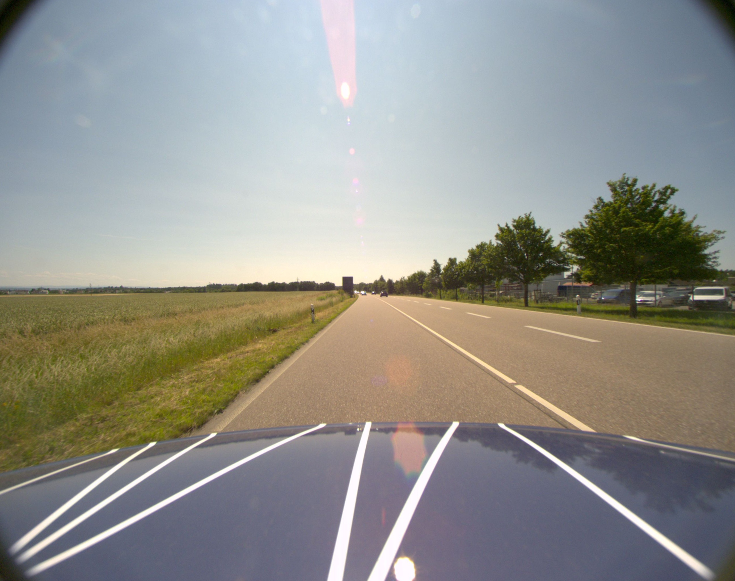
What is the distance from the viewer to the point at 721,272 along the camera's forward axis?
1616cm

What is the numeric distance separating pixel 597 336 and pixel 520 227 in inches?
733

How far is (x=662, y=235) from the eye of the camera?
12.7 m

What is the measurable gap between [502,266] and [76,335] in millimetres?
28432

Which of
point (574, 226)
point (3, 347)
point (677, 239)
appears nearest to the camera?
point (3, 347)

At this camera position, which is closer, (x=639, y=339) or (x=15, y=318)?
(x=639, y=339)

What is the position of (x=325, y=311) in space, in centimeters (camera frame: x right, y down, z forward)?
(-362, 151, 2155)

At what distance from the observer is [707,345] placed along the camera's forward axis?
21.8 feet

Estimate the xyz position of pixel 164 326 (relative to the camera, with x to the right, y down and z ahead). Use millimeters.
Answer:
(-10240, 1657, 12943)

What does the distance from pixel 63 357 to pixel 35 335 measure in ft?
9.98

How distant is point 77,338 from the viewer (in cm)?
971

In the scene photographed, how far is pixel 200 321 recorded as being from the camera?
15.1 meters

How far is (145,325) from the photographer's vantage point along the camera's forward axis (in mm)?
12101

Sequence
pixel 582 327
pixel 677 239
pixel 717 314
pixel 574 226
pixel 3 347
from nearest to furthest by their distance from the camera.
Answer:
pixel 3 347 < pixel 582 327 < pixel 677 239 < pixel 574 226 < pixel 717 314

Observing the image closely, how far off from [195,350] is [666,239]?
20728mm

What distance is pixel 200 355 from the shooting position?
6641 mm

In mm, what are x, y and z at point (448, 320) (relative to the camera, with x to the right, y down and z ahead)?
(4041, 1394, 13123)

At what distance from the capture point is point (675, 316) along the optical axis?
55.2 feet

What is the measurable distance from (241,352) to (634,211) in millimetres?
20781

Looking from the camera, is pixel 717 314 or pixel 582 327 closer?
pixel 582 327

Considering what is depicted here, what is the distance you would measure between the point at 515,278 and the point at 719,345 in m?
19.6

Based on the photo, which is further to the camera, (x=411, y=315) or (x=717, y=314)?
(x=717, y=314)

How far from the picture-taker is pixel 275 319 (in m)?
14.3
